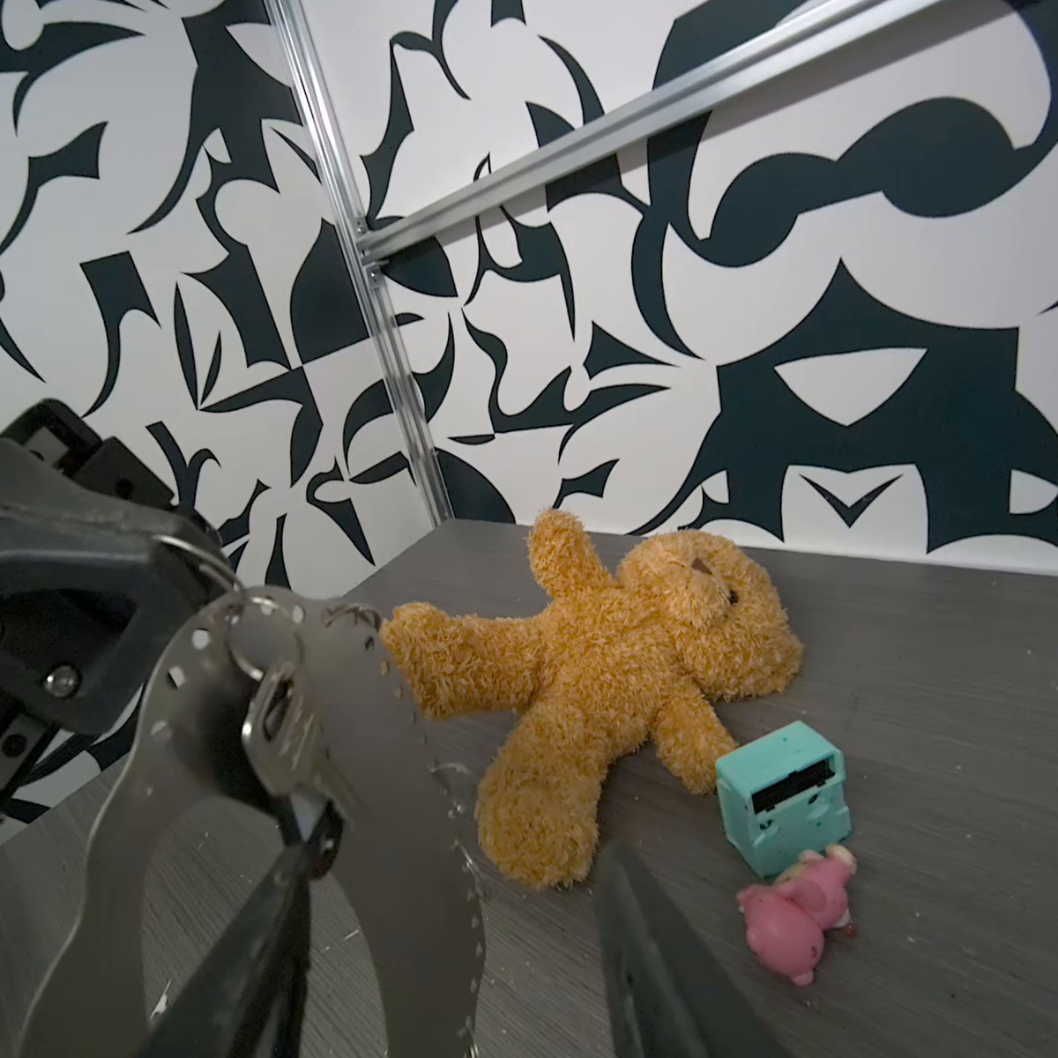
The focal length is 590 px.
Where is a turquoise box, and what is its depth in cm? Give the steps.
Position in the image: (780, 777)
Edge pixels: (724, 828), (843, 768)
Apparent size = √((843 − 724)² + (828 − 768)²) = 133 px
Real size ≈ 7.2 cm
Depth = focal length × real size / apparent size = 590 × 7.2 / 133 = 31.9 cm
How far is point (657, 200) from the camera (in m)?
0.591
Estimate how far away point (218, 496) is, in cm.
78.2
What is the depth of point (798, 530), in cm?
62.8
